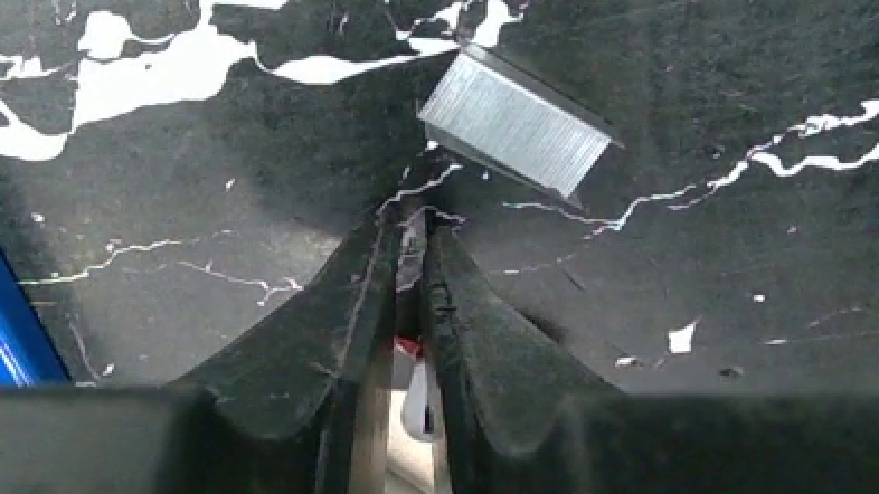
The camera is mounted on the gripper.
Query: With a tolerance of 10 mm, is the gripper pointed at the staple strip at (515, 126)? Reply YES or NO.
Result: NO
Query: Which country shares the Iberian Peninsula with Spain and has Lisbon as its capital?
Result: The country is Portugal.
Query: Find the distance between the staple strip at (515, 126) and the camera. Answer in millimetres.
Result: 139
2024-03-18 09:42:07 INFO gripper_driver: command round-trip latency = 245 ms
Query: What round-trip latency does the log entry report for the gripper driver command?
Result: The reported round-trip latency is 245 ms.
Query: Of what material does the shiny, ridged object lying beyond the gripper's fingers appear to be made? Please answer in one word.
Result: Metal
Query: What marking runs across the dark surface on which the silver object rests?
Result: Irregular white veins
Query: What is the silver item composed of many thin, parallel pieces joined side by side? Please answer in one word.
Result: Staples
